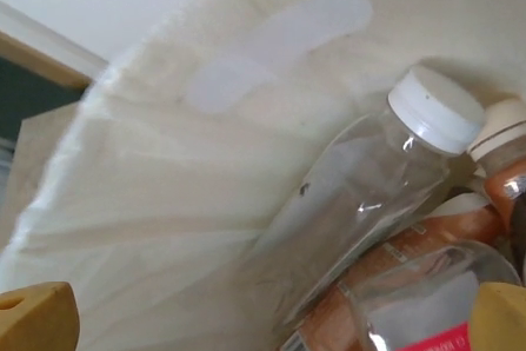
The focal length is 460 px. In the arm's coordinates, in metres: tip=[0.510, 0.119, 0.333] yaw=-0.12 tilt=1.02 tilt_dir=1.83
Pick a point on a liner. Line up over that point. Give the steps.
Liner: at (167, 246)
Spot straight below the gripper: (418, 329)
Error right in the image ≈ -0.106 m
Error up in the image ≈ 0.037 m
Image right, in the arm's axes = (cos(yaw), sin(yaw)) = (cos(-0.12), sin(-0.12)) = (0.993, -0.120)
Image up, in the arm's axes = (-sin(yaw), cos(yaw)) = (0.120, 0.993)
Move = error right * image right + error up * image up = -0.106 * (0.993, -0.120) + 0.037 * (0.120, 0.993) = (-0.101, 0.049) m
Goal = tip + move = (0.510, 0.119) + (-0.101, 0.049) = (0.409, 0.168) m
Length of the move = sqrt((-0.101)^2 + 0.049^2) = 0.112 m
Lined up already (within 0.02 m)? 0.112 >= 0.02, so no
